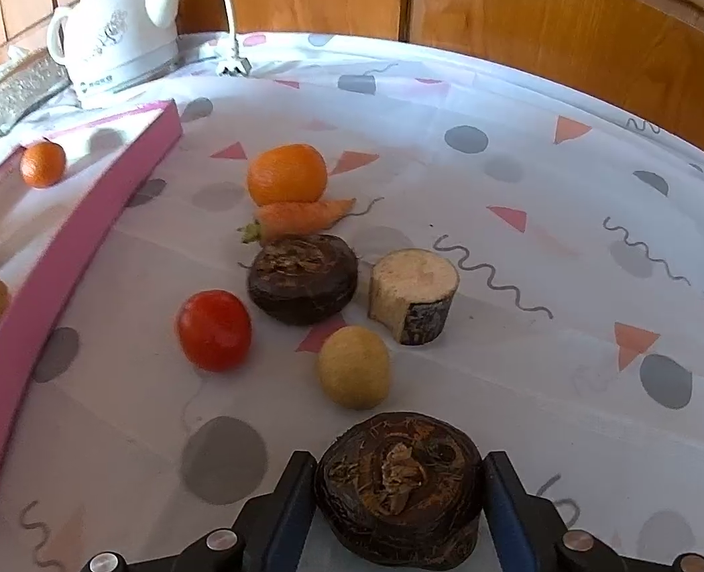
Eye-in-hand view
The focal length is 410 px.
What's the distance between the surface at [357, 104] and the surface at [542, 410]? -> ~25.1 centimeters.
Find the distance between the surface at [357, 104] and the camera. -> ~29.4 centimeters.
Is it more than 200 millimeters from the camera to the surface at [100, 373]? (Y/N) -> N.
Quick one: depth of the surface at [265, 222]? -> ~18.3 centimeters.
